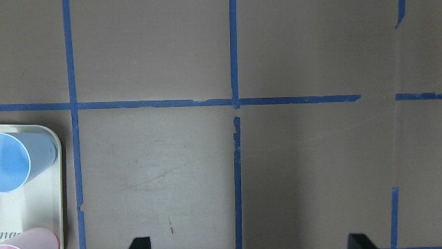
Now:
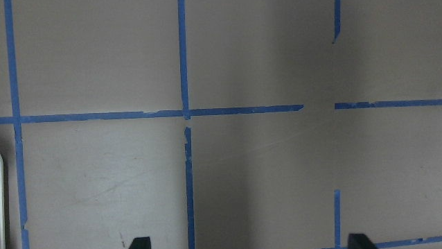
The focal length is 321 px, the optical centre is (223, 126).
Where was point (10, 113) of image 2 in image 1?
[67, 99]
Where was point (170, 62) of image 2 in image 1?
[220, 49]
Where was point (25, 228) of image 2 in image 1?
[81, 209]
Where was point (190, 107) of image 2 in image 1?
[239, 96]
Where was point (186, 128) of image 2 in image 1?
[236, 117]
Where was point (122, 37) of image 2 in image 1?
[173, 24]
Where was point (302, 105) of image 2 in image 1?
[359, 96]
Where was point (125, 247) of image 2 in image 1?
[173, 234]
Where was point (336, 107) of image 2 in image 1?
[397, 98]
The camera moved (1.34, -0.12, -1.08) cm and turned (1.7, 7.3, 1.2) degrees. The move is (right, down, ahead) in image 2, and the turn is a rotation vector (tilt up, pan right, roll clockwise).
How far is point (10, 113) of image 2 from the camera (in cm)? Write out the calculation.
In image 1: (67, 99)
Lens distortion: small
Corrected for the turn = (67, 99) rotated by (-1.7, -7.3, -1.2) degrees = (13, 111)
Shift in x = 13 - 10 = 3 px, too small to triangulate
Depth by eye ~ 45.4 cm
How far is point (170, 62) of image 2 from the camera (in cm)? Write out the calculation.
In image 1: (220, 49)
Lens distortion: small
Corrected for the turn = (220, 49) rotated by (-1.7, -7.3, -1.2) degrees = (177, 59)
Shift in x = 177 - 170 = 7 px, too small to triangulate
Depth by eye ~ 47.8 cm
